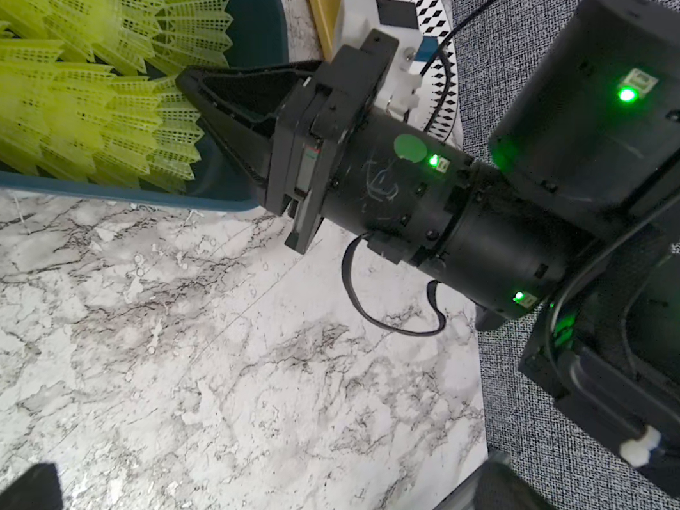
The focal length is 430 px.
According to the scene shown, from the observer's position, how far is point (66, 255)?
216mm

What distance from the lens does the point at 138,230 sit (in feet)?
0.825

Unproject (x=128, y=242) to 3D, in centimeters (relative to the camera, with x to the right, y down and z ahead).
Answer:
(-13.1, -0.7, 24.5)

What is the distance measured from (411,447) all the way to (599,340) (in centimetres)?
37.2

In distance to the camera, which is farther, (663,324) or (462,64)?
(462,64)

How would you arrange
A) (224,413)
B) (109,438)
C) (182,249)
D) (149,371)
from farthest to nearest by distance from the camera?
(224,413) > (182,249) > (149,371) > (109,438)

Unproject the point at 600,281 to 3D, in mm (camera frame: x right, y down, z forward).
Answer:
(87, 8, 169)

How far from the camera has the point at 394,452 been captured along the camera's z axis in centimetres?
46.6

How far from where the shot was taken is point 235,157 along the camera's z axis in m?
0.194

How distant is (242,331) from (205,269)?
55mm

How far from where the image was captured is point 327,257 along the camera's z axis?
39.9cm

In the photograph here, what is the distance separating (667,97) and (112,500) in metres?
0.296

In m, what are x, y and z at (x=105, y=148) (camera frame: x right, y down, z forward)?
(-0.114, -0.048, 0.189)

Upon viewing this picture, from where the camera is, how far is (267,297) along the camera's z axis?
1.104 ft

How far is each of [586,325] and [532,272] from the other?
0.080 ft

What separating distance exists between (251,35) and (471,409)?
521 mm

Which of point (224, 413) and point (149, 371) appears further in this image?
point (224, 413)

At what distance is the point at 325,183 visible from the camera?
179 mm

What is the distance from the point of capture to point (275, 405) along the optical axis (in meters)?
0.338

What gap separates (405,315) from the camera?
0.502 meters

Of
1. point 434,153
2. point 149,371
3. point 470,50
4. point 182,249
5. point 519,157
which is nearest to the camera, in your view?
point 519,157

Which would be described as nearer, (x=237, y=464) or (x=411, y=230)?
(x=411, y=230)

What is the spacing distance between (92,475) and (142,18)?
0.239 meters
